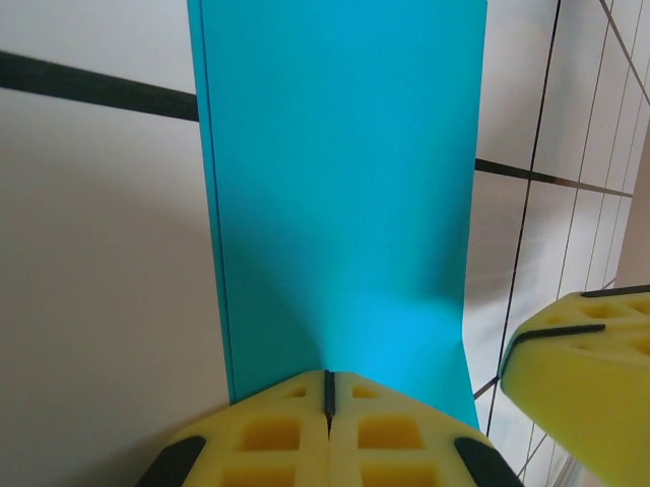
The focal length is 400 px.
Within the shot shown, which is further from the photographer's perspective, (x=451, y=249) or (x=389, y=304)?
(x=451, y=249)

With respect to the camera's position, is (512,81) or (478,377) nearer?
(512,81)

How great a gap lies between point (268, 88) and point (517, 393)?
0.302 feet

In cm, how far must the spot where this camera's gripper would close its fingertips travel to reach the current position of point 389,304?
3.1

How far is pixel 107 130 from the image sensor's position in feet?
0.175

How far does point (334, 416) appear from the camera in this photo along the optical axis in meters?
0.070

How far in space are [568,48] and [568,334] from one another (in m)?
0.160

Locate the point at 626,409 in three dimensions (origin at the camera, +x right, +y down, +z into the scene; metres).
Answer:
(0.064, 0.034, 0.083)

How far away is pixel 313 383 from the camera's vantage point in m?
0.084

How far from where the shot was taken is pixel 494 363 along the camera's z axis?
191 millimetres

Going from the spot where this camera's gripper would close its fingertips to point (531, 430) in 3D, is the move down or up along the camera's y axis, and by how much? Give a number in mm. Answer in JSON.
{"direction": "down", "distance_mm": 97}

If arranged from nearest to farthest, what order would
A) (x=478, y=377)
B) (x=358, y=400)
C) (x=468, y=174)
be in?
(x=358, y=400)
(x=468, y=174)
(x=478, y=377)

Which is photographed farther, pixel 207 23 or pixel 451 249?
pixel 451 249

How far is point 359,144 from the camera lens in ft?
0.299

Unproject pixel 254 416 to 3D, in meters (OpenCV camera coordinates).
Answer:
(-0.012, 0.030, 0.071)

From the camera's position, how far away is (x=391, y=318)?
11.5cm

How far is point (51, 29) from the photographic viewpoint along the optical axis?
47mm

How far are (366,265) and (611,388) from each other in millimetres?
59

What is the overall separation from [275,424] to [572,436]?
0.069 m

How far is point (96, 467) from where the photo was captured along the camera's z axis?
0.060 m

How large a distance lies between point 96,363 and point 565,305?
0.387 feet

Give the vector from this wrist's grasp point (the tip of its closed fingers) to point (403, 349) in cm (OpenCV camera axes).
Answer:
(2.3, -0.2, 3.0)

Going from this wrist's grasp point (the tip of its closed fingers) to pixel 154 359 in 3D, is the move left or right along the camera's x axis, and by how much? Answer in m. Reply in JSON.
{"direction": "left", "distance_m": 0.028}

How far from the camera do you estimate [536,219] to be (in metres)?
0.202

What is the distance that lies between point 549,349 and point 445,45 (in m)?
0.084

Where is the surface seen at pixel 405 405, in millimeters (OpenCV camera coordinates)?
(15, 30, 74)

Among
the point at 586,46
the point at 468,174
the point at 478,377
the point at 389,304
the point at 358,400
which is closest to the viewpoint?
the point at 358,400
